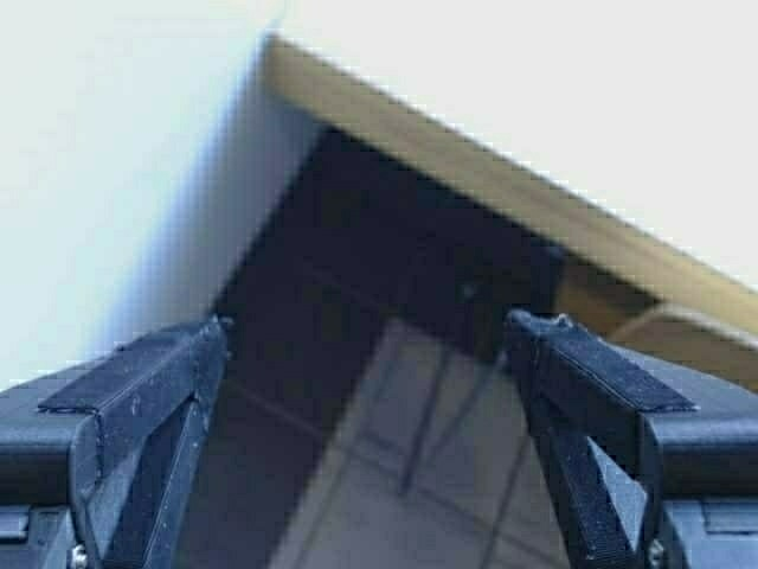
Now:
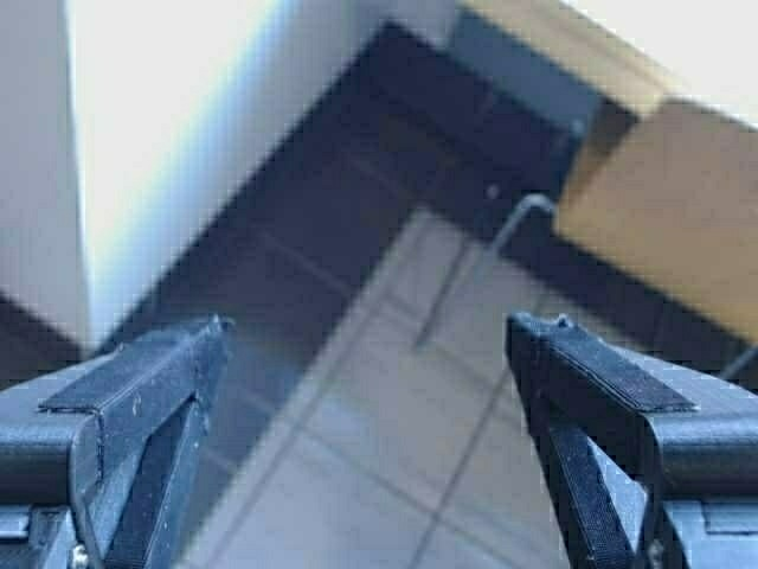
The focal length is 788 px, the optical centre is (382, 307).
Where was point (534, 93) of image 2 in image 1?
out of view
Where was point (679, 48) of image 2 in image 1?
out of view
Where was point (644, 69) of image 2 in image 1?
out of view
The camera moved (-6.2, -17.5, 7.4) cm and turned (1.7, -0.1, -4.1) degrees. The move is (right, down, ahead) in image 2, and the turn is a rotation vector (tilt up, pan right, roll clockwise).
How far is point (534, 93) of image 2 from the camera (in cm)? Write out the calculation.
Match in image 1: out of view, so can't triangulate
Depth by eye ≈ 158.4 cm
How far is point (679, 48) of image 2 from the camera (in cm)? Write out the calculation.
Match in image 1: out of view, so can't triangulate
Depth by eye ≈ 85.3 cm
